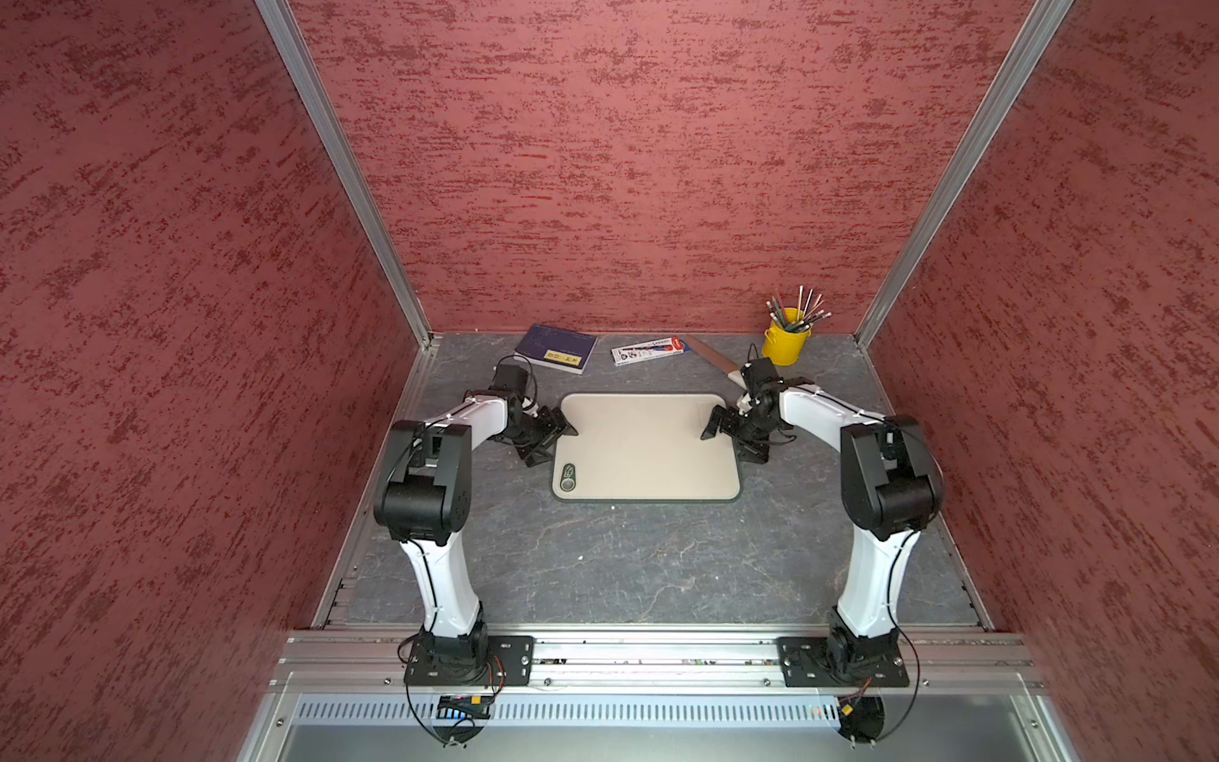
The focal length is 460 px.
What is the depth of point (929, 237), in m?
1.012
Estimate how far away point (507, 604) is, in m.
0.814
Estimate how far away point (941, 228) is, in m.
0.982
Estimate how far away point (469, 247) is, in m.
1.065
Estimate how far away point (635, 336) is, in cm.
123.4
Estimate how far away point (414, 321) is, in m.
1.221
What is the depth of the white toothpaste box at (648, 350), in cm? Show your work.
Opposite edges: (611, 358), (686, 342)
Real span ≈ 20.5 cm
Span in the image = √((686 - 611)² + (358 - 342)²) = 77 px
Depth = focal length × real span / span in the image = 460 × 20.5 / 77 = 122.5 cm
